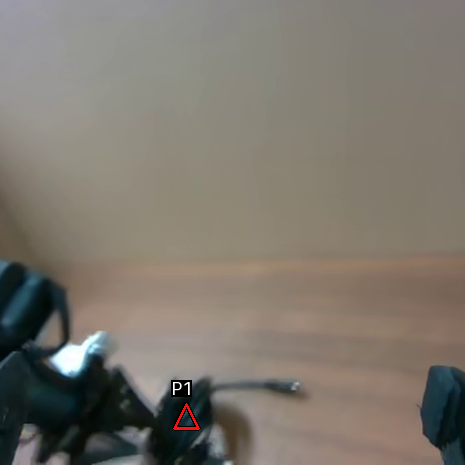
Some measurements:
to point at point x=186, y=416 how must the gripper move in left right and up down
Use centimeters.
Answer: left 4.9 cm / down 28.4 cm
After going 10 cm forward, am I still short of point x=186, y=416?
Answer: yep
